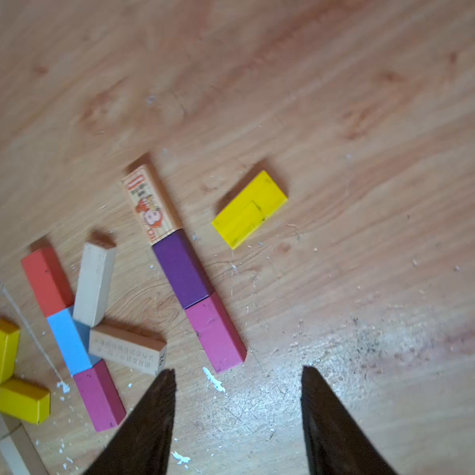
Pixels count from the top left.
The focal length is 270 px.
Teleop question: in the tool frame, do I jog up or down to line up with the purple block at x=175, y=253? down
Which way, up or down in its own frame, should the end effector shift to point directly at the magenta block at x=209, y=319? down
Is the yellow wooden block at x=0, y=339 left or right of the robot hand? left
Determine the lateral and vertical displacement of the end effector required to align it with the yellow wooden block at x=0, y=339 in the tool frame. left by 26.3 centimetres, down by 14.0 centimetres
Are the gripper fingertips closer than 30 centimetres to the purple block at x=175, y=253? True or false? true
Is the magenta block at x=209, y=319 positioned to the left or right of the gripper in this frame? left
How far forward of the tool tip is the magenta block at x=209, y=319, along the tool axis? 11.3 centimetres
